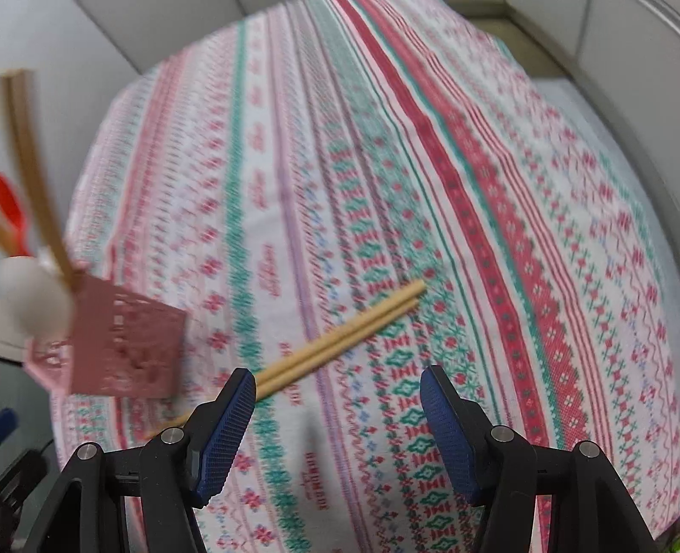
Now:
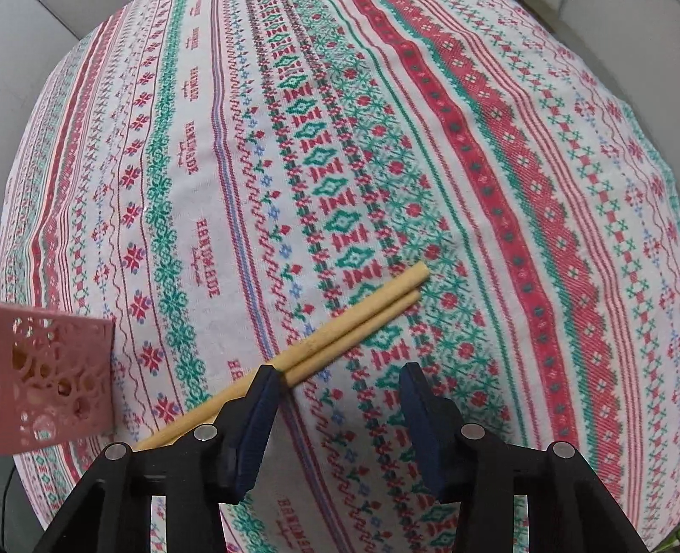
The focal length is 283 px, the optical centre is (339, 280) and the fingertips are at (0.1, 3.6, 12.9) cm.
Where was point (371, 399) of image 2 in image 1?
[381, 373]
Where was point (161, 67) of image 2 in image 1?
[230, 118]
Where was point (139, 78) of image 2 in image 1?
[210, 124]
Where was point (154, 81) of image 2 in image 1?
[224, 129]
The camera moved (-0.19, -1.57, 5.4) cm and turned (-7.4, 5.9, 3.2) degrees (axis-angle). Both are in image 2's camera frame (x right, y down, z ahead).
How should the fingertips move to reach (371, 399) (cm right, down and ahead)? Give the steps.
Same point in image 1: (381, 373)
Lens distortion: small
Without the rotation = (381, 373) rotated by (7.4, -5.9, -3.2) degrees = (355, 332)
Shift in y = 332 - 399 = -67 px
Pixels from centre = 332 - 280 = 52 px
Depth = (focal length × move down - pixels from centre × move ahead) / shift = (283 × (-1.57) - 52 × 5.4) / (-67) = (-444.31 - 280.8) / (-67) = -725.11 / (-67) = 10.8 cm
Right of the camera ≈ 1.3 cm
Down from the camera ≈ 4.9 cm
From the fingertips = (right, down, depth) - fingertips = (1.3, 4.9, 10.8) - (0.1, 3.6, 12.9) = (1.2, 1.3, -2.1) cm
Would the fingertips close on that exact spot? yes
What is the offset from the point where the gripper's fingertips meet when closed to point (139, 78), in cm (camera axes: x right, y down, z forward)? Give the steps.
Same point in image 1: (210, 124)
Lens distortion: too large to triangulate
Depth by eye ≈ 13.5 cm
Right of the camera ≈ -15.6 cm
Down from the camera ≈ -15.7 cm
From the fingertips = (right, down, depth) - fingertips = (-15.6, -15.7, 13.5) - (0.1, 3.6, 12.9) = (-15.7, -19.3, 0.6) cm
Would the fingertips close on that exact spot? no
